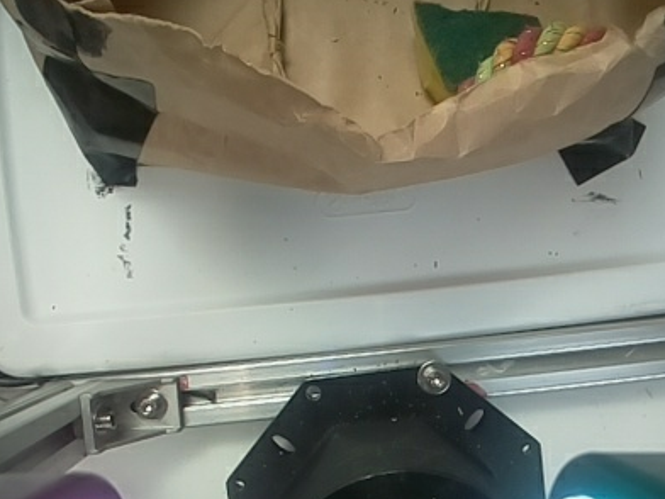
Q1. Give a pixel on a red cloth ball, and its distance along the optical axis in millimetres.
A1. There isn't a red cloth ball in this view.

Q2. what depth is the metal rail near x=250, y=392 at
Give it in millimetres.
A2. Around 282 mm.

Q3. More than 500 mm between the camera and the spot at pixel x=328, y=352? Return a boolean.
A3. false

